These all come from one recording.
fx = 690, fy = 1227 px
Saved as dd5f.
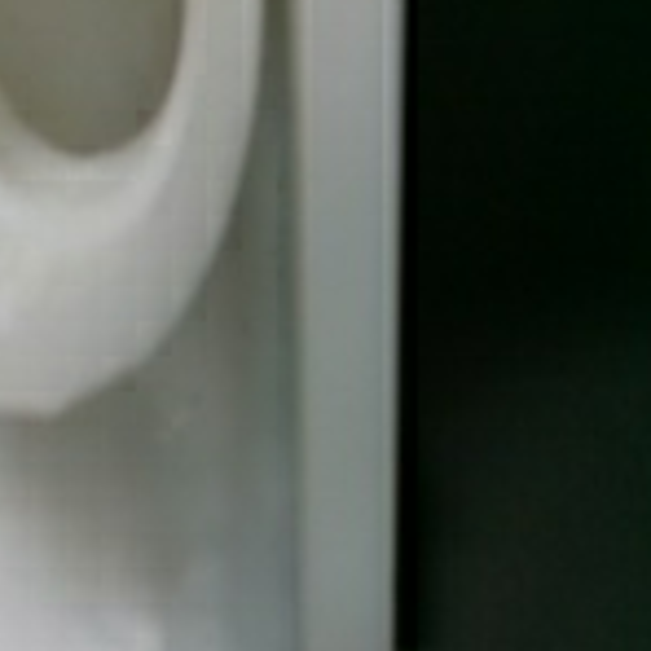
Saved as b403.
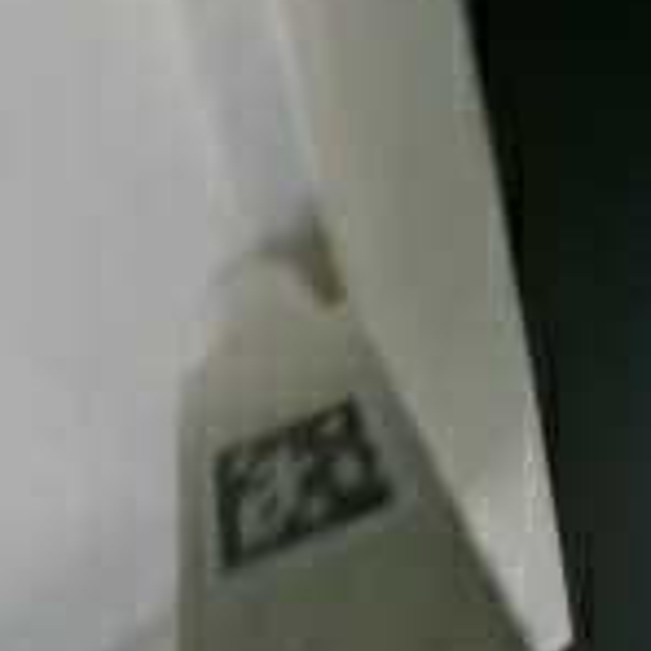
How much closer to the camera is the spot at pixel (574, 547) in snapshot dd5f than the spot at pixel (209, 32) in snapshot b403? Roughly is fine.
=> 4 centimeters
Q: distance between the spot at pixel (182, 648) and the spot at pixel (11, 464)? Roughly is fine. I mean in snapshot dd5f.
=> 2 centimeters
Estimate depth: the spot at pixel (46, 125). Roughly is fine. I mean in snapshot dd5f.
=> 7 centimeters
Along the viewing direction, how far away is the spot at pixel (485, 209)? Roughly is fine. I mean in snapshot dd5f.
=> 8 centimeters
